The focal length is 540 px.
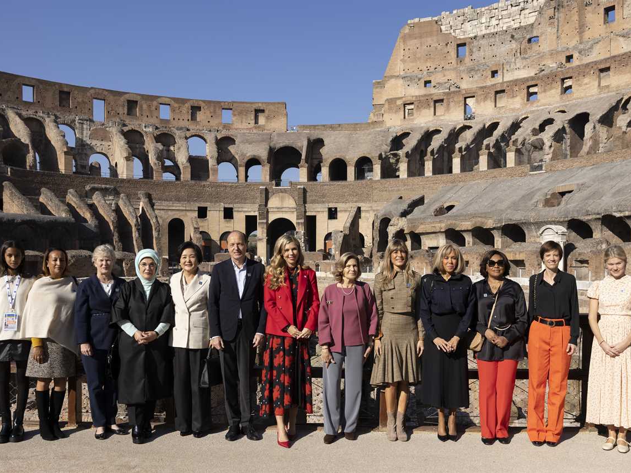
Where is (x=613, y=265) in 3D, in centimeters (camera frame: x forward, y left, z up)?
(486, -271, -26)

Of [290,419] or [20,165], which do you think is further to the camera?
[20,165]

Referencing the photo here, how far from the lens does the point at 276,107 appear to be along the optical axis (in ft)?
155

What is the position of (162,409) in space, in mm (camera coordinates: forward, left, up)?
(7117, 2028, -2289)

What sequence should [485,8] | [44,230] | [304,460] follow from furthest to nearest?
[485,8] → [44,230] → [304,460]

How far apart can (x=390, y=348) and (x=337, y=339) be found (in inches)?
20.4

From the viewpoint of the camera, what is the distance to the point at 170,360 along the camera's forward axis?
5.27m

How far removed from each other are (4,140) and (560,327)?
126ft

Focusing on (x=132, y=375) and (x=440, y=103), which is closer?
(x=132, y=375)

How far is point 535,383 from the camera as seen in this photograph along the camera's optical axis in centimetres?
494

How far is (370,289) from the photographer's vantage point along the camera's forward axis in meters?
5.11

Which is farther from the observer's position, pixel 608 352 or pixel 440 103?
pixel 440 103

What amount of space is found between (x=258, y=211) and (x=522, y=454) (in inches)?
1332

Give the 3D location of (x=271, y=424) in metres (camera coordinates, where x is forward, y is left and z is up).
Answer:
(5.36, 0.44, -1.88)

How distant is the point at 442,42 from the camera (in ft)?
160

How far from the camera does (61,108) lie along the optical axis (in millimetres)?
42011

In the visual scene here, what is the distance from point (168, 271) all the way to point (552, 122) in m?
27.1

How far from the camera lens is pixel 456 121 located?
138ft

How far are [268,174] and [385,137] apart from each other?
9830 mm

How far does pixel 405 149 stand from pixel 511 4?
62.7 ft

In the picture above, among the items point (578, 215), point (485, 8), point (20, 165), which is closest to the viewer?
point (578, 215)

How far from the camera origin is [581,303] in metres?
14.6

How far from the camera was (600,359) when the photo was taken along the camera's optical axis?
4.85 m
